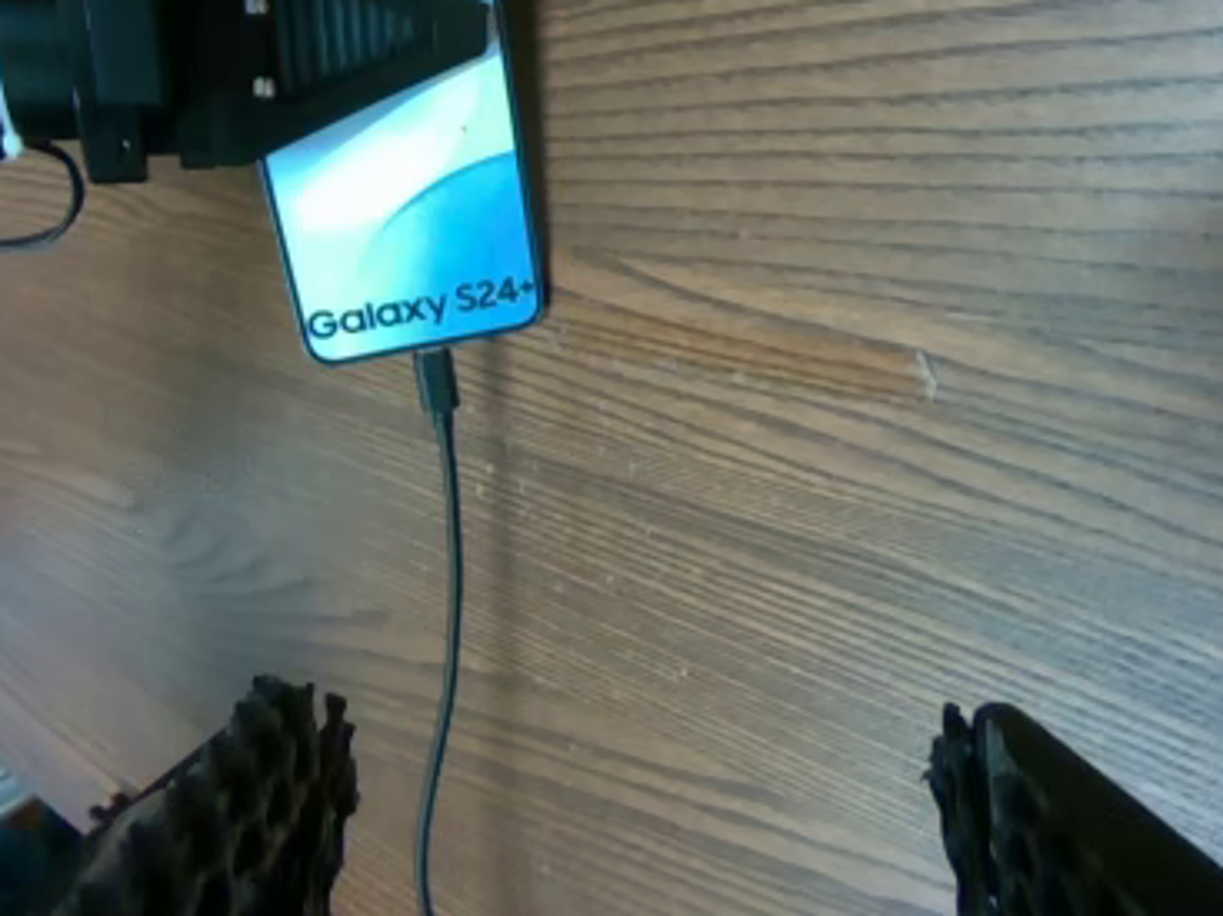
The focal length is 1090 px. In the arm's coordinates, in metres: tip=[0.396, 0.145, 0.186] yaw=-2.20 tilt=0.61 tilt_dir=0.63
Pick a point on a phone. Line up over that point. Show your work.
Phone: at (398, 184)
Going straight down, the gripper lands at: (1131, 335)
Offset right in the image ≈ -0.198 m
Offset up in the image ≈ 0.028 m
Image right, in the arm's axes = (cos(yaw), sin(yaw)) = (cos(-2.20), sin(-2.20)) = (-0.589, -0.808)
Image up, in the arm's axes = (-sin(yaw), cos(yaw)) = (0.808, -0.589)
Move = offset right × image right + offset up × image up = -0.198 × (-0.589, -0.808) + 0.028 × (0.808, -0.589) = (0.139, 0.143) m
New position = tip + move = (0.396, 0.145) + (0.139, 0.143) = (0.535, 0.288) m
Length of the move = √(0.139² + 0.143²) = 0.199 m
Already lined up (within 0.02 m)? 0.199 ≥ 0.02, so no
